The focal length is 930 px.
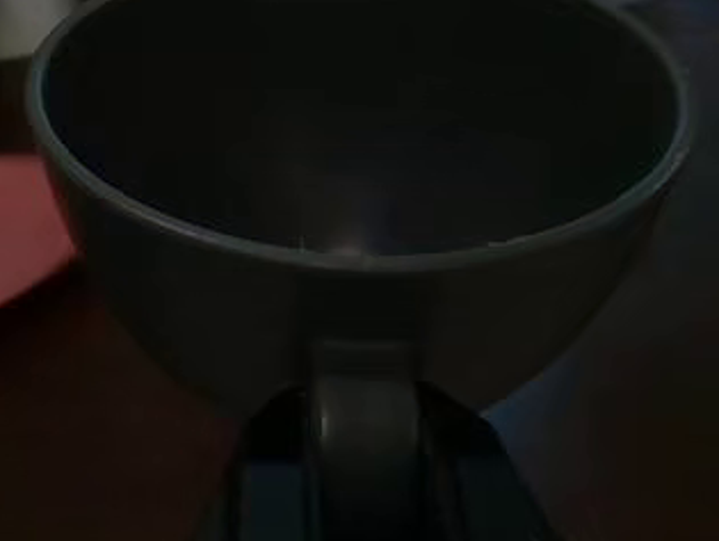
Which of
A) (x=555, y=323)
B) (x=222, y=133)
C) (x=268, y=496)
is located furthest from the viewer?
(x=222, y=133)

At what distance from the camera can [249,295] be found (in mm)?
102

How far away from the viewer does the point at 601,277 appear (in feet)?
0.373

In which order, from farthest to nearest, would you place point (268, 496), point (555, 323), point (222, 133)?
1. point (222, 133)
2. point (555, 323)
3. point (268, 496)

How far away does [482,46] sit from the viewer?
0.538 feet

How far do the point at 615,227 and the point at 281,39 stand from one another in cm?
8.3

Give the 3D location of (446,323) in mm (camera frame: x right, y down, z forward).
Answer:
(9, 6, 105)

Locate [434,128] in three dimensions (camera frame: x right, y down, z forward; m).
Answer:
(0.013, -0.026, 0.175)

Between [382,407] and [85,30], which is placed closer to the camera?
[382,407]

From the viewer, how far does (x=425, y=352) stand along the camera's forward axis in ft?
0.351

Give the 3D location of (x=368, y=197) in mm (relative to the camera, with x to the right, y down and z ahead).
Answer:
(1, -14, 183)

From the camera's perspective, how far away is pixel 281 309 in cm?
10.2

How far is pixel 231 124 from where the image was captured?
0.563 ft

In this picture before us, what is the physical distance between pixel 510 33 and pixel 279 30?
0.040 meters

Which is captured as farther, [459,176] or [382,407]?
[459,176]

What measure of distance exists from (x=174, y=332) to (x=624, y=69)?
0.250 ft

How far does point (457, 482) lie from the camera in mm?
84

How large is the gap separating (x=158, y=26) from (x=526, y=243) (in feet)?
0.272

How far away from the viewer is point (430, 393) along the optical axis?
97 millimetres

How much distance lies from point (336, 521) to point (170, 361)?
0.151 feet

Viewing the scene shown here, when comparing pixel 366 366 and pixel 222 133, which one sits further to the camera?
pixel 222 133

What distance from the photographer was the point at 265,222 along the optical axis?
18.1 centimetres
